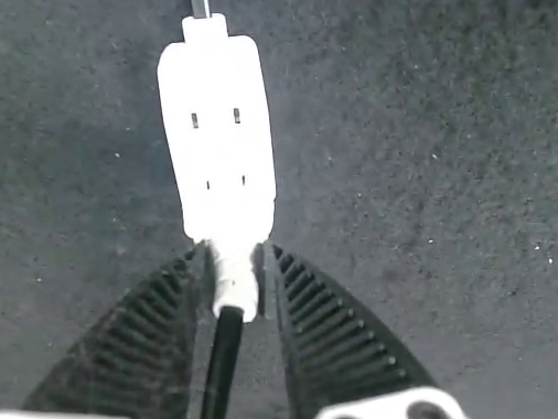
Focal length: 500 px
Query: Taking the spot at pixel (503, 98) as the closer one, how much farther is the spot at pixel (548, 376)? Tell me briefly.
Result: Roughly 3.7 inches farther from the camera.
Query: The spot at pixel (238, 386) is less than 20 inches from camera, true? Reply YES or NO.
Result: YES
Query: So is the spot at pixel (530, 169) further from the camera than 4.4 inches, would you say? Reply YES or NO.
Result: YES
